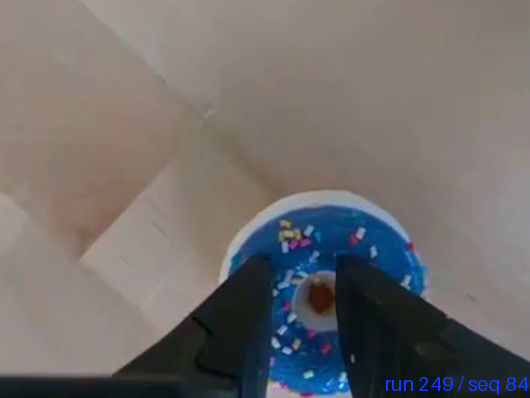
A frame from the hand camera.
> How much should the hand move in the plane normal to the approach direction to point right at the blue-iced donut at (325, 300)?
The planar move that aligns the end effector with the blue-iced donut at (325, 300) is 0.003 meters right and 0.002 meters down.
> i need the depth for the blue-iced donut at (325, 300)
The blue-iced donut at (325, 300) lies at roughly 0.107 meters from the camera.
